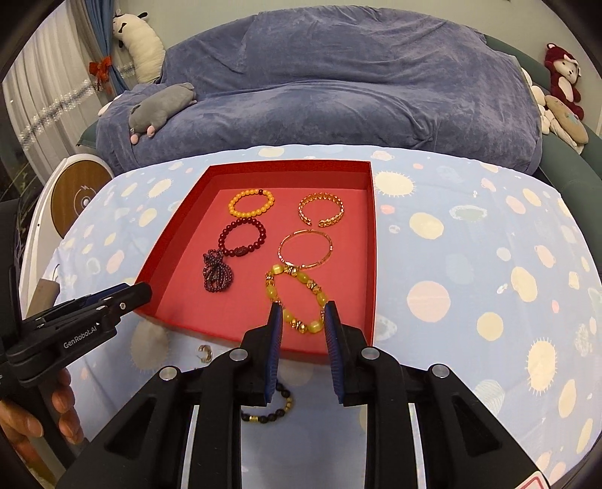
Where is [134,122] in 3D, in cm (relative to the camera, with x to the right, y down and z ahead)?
(-83.5, -65.2, 80.1)

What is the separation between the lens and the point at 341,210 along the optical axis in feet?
0.933

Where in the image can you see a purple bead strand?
[218,275]

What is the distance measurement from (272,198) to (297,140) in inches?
22.35

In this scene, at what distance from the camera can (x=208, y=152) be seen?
0.843 m

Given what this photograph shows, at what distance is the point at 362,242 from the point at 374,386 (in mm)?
208

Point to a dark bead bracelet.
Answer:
(273, 408)

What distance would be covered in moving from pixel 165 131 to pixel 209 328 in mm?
1050

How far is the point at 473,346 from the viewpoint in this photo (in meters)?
0.167

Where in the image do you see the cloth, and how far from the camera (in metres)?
[470,263], 0.222 metres

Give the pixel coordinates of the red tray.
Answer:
(371,241)

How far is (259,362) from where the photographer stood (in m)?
0.074

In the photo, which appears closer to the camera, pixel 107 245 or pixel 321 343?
pixel 321 343

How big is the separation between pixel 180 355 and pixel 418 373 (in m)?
0.223

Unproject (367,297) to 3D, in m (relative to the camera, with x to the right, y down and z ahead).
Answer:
(0.059, 0.040, 0.205)

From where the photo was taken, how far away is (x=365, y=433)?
5.60 inches

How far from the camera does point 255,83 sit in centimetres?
98.1

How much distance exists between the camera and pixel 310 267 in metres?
0.247

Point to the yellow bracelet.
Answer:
(297,297)

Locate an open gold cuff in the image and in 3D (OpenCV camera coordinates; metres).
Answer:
[321, 211], at (0.024, -0.055, 0.298)

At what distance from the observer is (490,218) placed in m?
0.258

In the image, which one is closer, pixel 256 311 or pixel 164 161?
pixel 256 311
